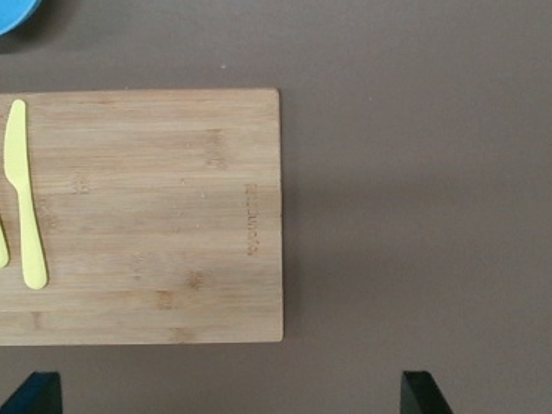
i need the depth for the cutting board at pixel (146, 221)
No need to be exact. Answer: 53 cm
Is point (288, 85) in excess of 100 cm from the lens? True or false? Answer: false
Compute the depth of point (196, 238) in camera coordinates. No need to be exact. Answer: 53 cm
